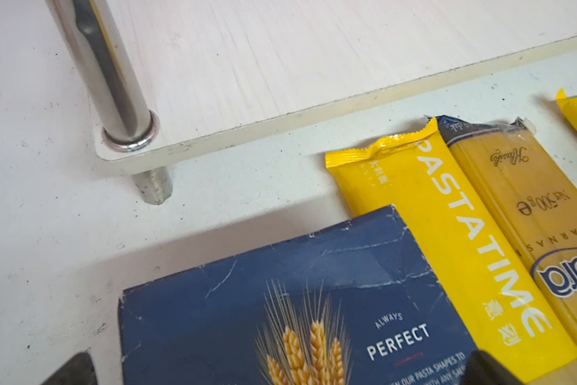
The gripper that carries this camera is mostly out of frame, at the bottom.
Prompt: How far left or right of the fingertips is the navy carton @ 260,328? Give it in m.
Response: left by 0.006

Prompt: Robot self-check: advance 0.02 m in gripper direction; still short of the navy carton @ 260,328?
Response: yes

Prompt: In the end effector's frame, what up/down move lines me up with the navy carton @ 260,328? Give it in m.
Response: down by 0.039

